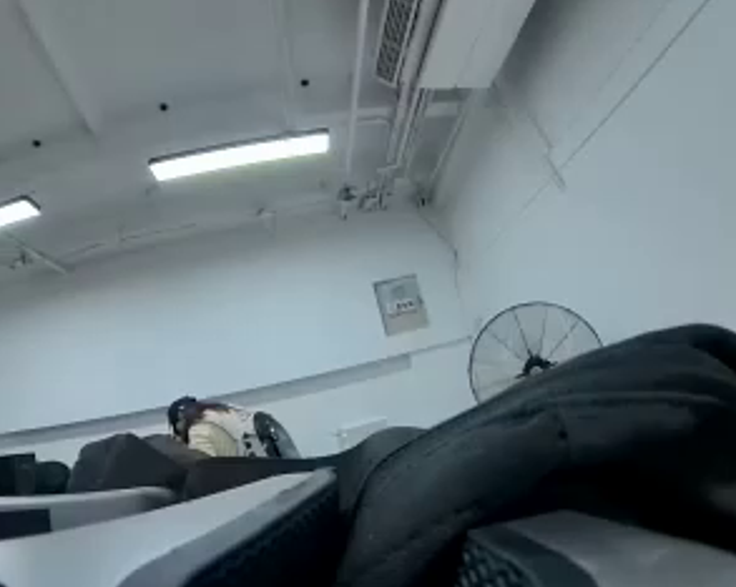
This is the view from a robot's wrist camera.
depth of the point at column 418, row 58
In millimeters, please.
2139 mm.
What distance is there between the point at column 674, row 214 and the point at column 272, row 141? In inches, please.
93.1 in.
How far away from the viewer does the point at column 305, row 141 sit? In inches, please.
98.5 in.
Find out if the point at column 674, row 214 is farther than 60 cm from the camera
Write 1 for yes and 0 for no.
1
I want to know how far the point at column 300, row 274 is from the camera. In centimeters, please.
389.3 cm.
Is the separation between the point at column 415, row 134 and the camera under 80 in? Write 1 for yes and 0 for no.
0
